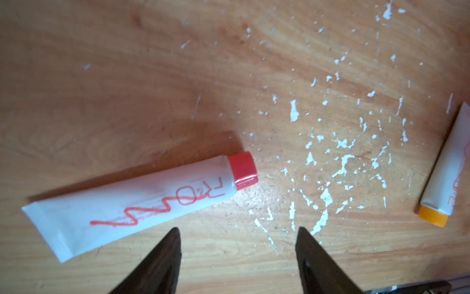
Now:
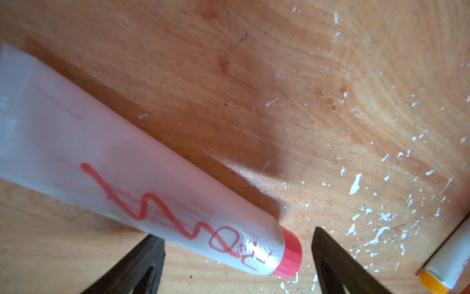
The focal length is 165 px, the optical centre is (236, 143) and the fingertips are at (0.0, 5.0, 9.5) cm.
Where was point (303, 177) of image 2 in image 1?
[237, 107]
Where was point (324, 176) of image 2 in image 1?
[258, 105]
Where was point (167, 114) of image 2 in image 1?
[105, 62]
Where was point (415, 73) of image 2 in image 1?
[308, 3]
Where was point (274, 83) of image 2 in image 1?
[182, 29]
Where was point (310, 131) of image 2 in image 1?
[228, 64]
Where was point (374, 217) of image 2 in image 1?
[329, 144]
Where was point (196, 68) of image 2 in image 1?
[118, 26]
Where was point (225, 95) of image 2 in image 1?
[145, 43]
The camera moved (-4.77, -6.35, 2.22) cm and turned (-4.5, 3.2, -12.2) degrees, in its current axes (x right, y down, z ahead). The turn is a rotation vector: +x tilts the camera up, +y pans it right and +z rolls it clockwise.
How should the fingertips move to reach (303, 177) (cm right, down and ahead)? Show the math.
Match in image 1: (237, 107)
Lens distortion: small
With the camera's turn undone = (237, 107) rotated by (4.5, -3.2, 12.2) degrees = (237, 93)
Shift in y = 93 − 177 = -84 px
Pixels from centre = 93 − 143 = -50 px
Depth = (focal length × move down − pixels from centre × move ahead) / shift = (165 × (-6.35) − (-50) × 2.22) / (-84) = (-1047.75 − (-111)) / (-84) = -936.75 / (-84) = 11.2 cm
Right of the camera = (x − centre x) × depth / focal length = (303 − 236) × 11.2 / 165 = 4.5 cm
Down from the camera = (y − centre y) × depth / focal length = (177 − 143) × 11.2 / 165 = 2.3 cm
From the fingertips = (right, down, depth) − fingertips = (4.5, 2.3, 11.2) − (0.0, 5.0, 9.5) = (4.5, -2.7, 1.7) cm
Would closing now pinch that exact spot? no
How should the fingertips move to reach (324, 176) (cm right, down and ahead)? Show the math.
Match in image 1: (258, 105)
Lens distortion: small
With the camera's turn undone = (258, 105) rotated by (4.5, -3.2, 12.2) degrees = (258, 96)
Shift in y = 96 − 176 = -80 px
Pixels from centre = 96 − 143 = -47 px
Depth = (focal length × move down − pixels from centre × move ahead) / shift = (165 × (-6.35) − (-47) × 2.22) / (-80) = (-1047.75 − (-104.34)) / (-80) = -943.41 / (-80) = 11.8 cm
Right of the camera ≈ 6.3 cm
Down from the camera ≈ 2.2 cm
From the fingertips = (right, down, depth) − fingertips = (6.3, 2.2, 11.8) − (0.0, 5.0, 9.5) = (6.3, -2.8, 2.3) cm
Would closing now pinch that exact spot? no
